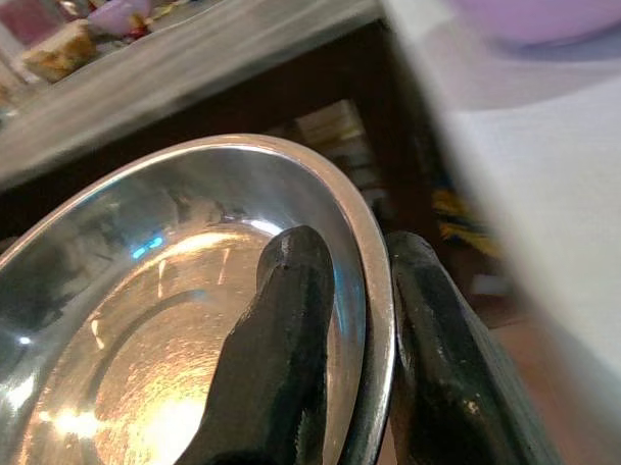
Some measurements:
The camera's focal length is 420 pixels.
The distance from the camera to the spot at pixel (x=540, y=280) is 4.6 inches.
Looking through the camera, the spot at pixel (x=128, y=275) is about 6.8 inches away.
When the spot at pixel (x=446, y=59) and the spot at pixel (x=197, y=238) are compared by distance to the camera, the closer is the spot at pixel (x=197, y=238).
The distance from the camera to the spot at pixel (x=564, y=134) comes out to 6.1 inches.
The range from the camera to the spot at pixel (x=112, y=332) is 6.4 inches.
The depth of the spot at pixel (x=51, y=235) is 6.3 inches.
